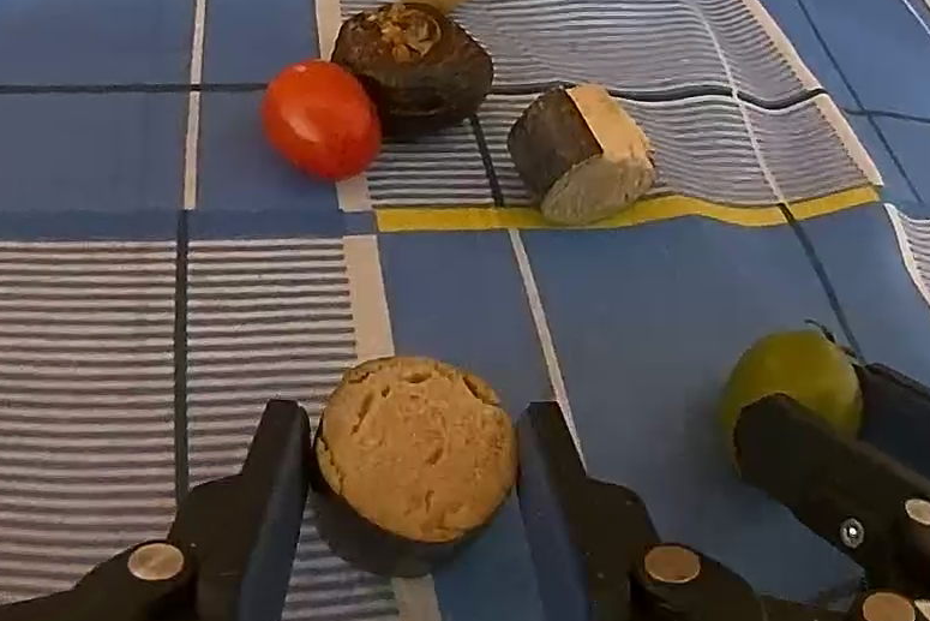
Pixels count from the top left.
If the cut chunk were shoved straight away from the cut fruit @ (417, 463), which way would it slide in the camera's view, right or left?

right

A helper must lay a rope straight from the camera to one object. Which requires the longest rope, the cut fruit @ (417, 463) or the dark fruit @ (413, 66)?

the dark fruit

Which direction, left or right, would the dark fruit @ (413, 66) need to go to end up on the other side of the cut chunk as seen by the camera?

right

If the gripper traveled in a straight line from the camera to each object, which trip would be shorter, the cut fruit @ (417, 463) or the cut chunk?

the cut fruit

